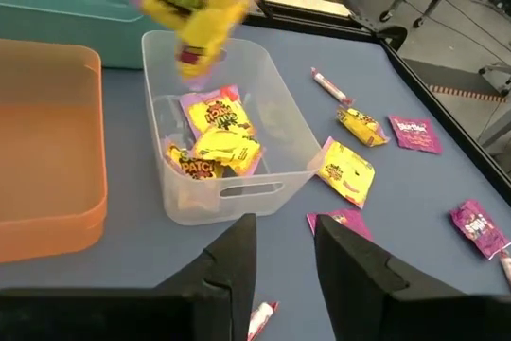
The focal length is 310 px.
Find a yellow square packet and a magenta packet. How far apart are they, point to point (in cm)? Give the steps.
Yellow square packet: pixel (224, 146), depth ≈ 30.5 cm
Magenta packet: pixel (472, 221), depth ≈ 40.1 cm
Offset in the image plane ≈ 32.8 cm
Depth offset = 40.1 - 30.5 = 9.6 cm
Distance = sqrt(offset in the image plane^2 + depth offset^2) = sqrt(32.8^2 + 9.6^2) = 34.2 cm
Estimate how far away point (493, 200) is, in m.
0.460
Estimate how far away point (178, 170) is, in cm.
28.9
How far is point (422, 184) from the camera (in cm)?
43.0
